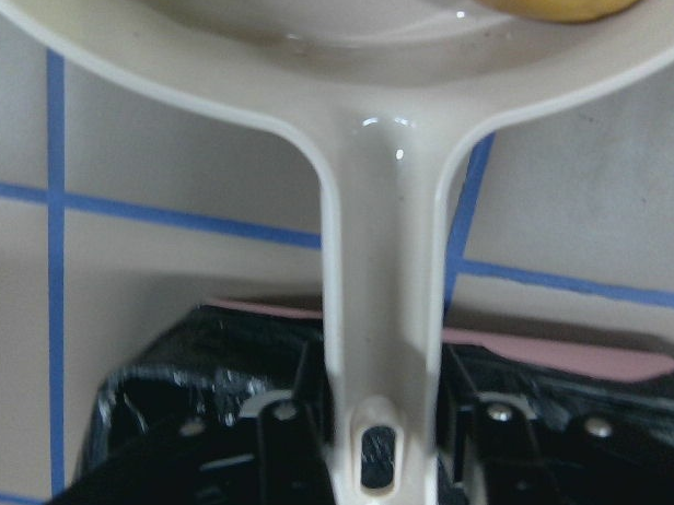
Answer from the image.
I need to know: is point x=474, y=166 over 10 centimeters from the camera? Yes
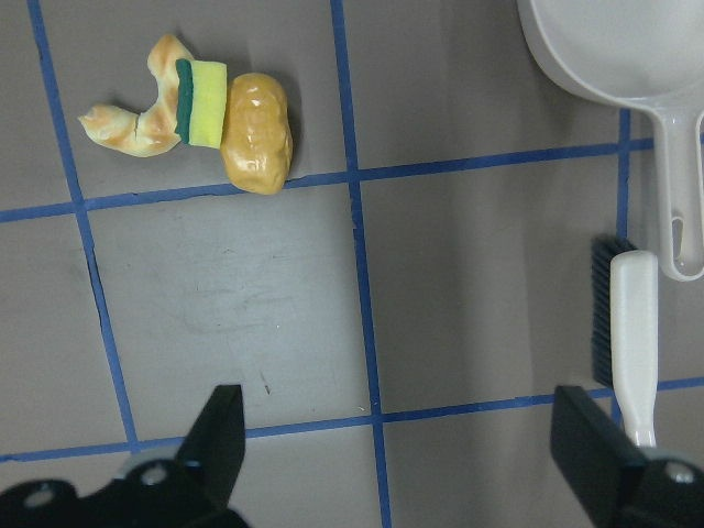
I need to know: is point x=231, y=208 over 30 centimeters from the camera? Yes
